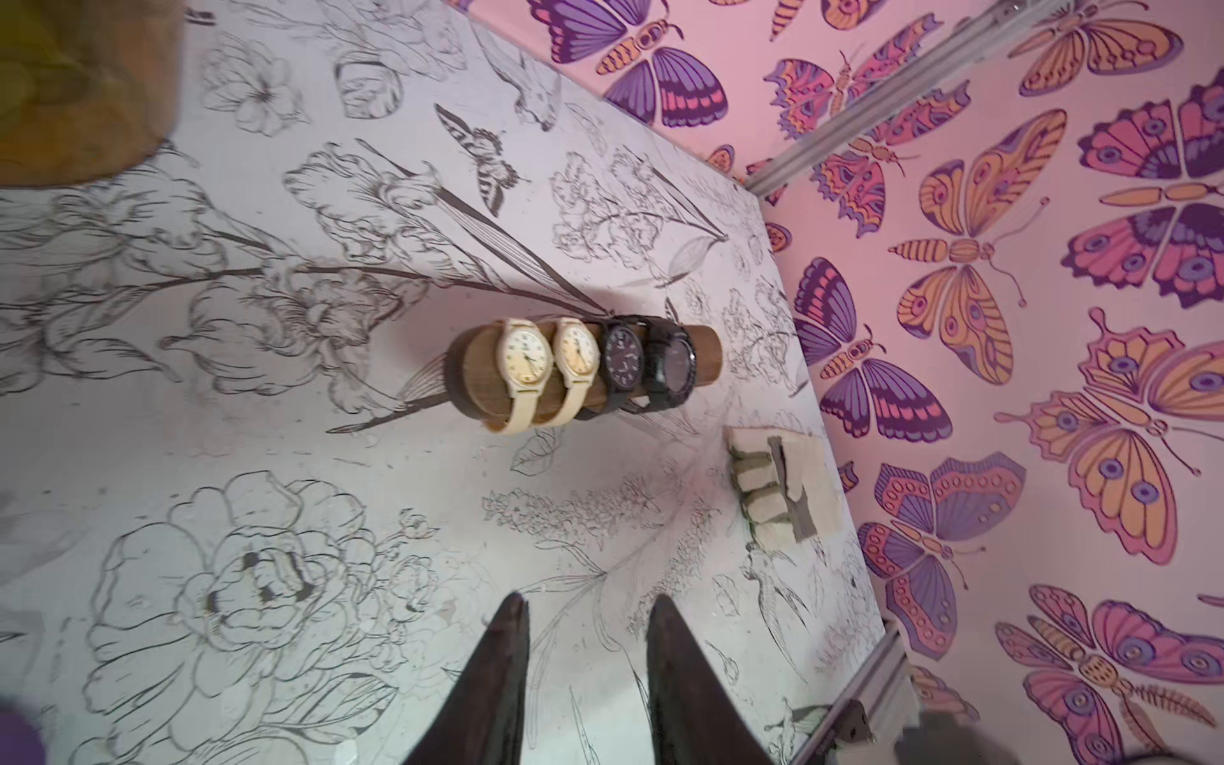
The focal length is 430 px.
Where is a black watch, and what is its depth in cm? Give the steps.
Position in the image: (622, 354)
Edge pixels: (604, 413), (628, 324)
Apparent size = sqrt((628 - 604)^2 + (413 - 324)^2) = 92 px
Real size: about 5.8 cm
Depth = focal length * real size / apparent size = 430 * 5.8 / 92 = 27.1 cm
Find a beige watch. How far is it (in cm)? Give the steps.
Position in the image: (524, 357)
Edge pixels: (511, 433), (530, 322)
Apparent size = sqrt((530 - 511)^2 + (433 - 322)^2) = 113 px
Real size: about 5.7 cm
Depth = focal length * real size / apparent size = 430 * 5.7 / 113 = 21.7 cm
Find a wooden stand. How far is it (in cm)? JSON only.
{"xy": [478, 391], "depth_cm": 21.6}
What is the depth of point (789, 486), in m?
0.55
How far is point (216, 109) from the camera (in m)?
0.25
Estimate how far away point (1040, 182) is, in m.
0.55
